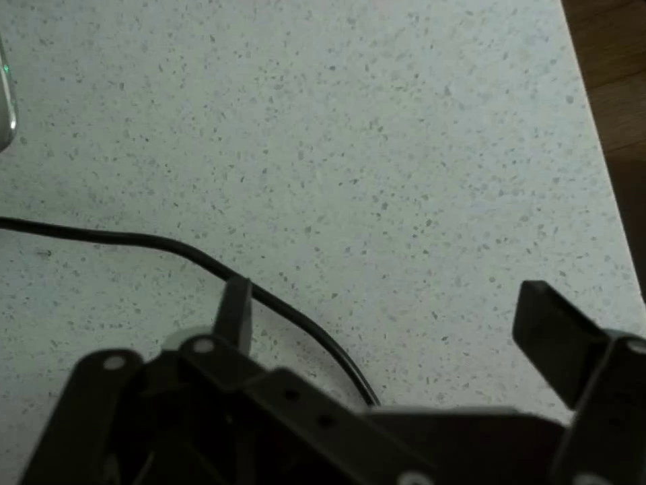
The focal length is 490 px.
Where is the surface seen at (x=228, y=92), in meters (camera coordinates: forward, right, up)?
(0.263, -0.051, 0.081)

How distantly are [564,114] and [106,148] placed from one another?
242 millimetres

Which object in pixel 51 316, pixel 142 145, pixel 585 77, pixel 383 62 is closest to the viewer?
pixel 383 62

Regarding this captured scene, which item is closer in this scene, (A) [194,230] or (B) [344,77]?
(B) [344,77]

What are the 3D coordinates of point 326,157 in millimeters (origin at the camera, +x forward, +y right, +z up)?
(262, 1, 45)

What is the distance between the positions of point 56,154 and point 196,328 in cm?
13.3

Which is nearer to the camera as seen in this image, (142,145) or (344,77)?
(344,77)

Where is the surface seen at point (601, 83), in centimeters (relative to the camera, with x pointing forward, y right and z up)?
(107.0, 57.5, 32.9)

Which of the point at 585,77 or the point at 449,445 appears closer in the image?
the point at 449,445

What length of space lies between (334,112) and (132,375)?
189 millimetres

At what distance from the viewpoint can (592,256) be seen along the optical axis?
0.827 feet

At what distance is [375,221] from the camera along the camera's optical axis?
0.26 metres

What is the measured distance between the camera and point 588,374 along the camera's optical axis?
129 millimetres

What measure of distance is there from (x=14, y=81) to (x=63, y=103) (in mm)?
34

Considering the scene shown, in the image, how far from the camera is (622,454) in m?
0.08

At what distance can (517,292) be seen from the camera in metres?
0.26

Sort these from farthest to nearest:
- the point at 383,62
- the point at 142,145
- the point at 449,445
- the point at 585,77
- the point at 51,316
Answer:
the point at 585,77 → the point at 51,316 → the point at 142,145 → the point at 383,62 → the point at 449,445

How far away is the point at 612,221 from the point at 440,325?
0.10m

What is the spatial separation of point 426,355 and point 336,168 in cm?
11.2

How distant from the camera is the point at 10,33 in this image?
27.4cm

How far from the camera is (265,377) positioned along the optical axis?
9.5 centimetres

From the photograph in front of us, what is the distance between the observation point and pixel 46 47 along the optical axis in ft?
0.90

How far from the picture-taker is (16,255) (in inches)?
11.80
